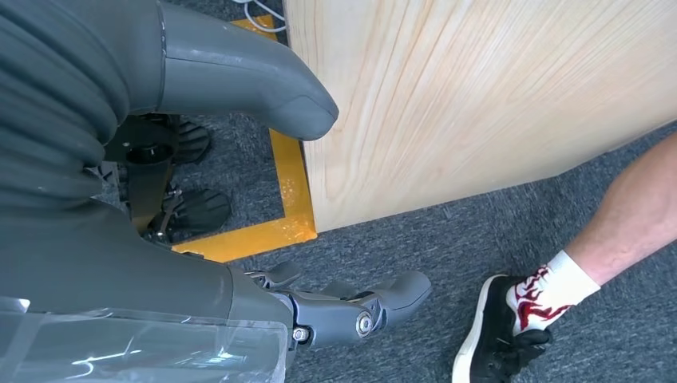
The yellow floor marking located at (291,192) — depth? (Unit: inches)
Roughly 30.1 in.
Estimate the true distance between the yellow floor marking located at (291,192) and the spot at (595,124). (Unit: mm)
Estimated: 553 mm.
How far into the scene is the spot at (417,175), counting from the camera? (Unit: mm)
Estimated at 491 mm.
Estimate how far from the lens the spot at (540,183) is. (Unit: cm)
Depth: 80.2 cm.
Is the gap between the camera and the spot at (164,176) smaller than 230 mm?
No.
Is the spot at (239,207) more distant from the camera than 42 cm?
Yes.
